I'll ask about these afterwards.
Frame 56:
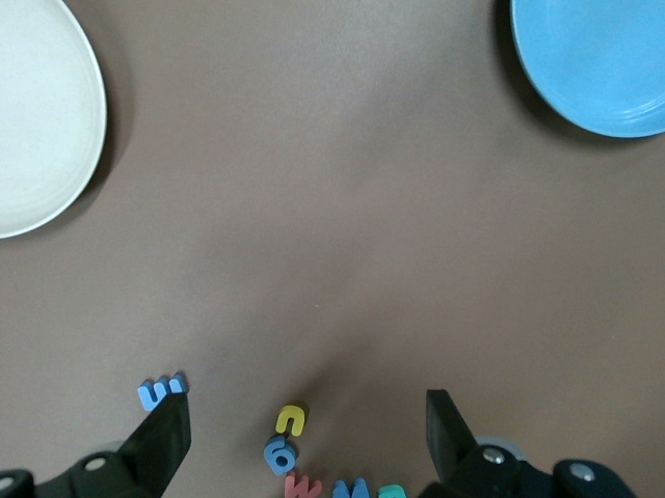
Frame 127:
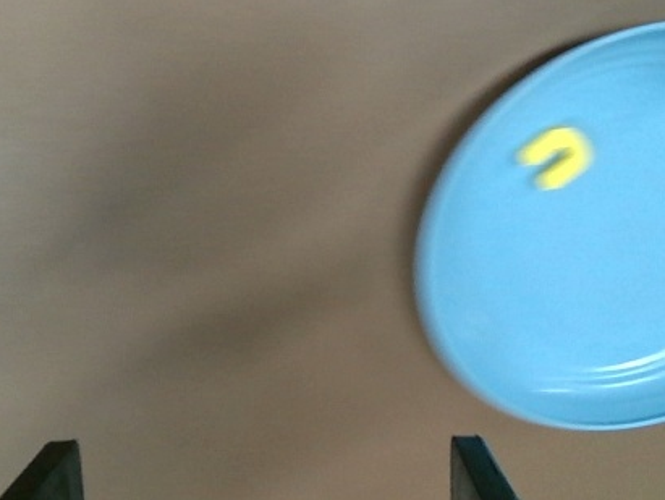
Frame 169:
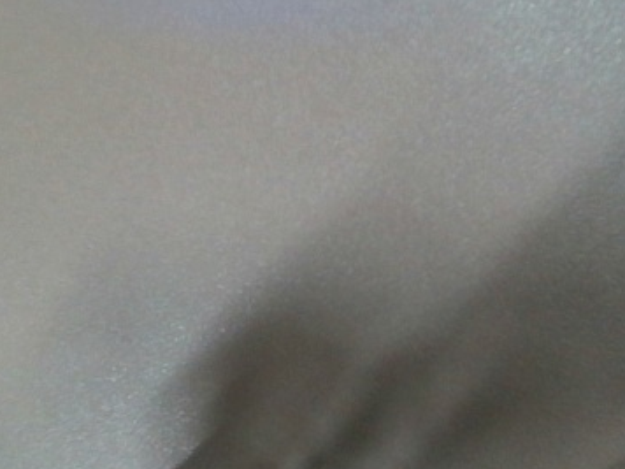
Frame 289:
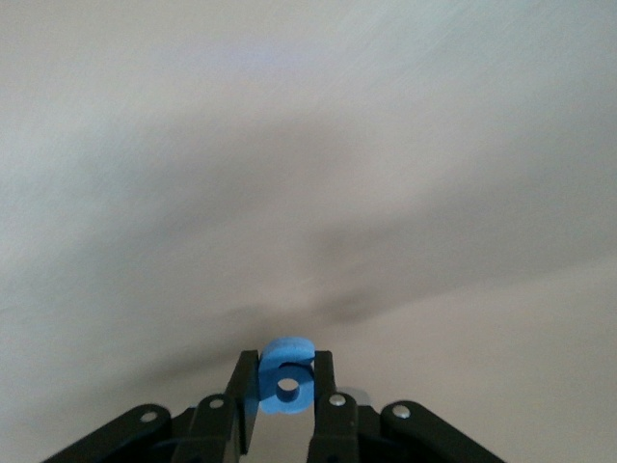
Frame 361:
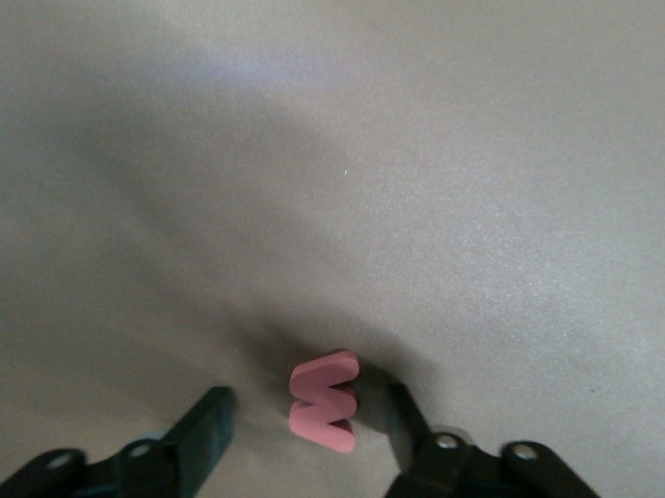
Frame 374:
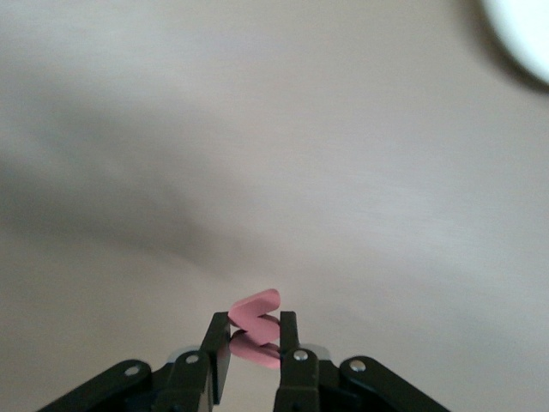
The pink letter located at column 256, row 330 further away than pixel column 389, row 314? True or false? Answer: false
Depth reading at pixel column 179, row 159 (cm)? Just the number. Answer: 23.8
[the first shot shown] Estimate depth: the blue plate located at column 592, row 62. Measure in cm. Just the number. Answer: 30.7
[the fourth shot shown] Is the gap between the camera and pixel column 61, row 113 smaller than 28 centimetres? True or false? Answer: true
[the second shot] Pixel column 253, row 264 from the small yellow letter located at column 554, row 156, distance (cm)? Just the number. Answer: 14.4
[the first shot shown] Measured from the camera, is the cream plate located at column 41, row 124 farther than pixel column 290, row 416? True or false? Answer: false
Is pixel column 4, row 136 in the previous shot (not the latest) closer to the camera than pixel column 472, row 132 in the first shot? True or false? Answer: true
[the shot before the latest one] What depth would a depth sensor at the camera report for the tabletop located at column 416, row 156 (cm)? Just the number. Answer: 13.8
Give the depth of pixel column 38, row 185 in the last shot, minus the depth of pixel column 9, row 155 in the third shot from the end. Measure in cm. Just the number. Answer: 5.8
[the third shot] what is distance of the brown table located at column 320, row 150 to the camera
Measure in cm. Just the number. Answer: 13.6
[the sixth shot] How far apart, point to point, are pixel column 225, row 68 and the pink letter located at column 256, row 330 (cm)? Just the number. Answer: 17.5
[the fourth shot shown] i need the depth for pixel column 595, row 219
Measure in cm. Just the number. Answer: 19.2
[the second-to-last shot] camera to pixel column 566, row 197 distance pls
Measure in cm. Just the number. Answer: 14.0
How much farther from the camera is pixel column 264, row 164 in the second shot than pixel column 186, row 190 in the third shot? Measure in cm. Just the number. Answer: 13.2
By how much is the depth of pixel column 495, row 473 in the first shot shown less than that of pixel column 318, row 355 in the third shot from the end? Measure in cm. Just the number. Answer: 5.4
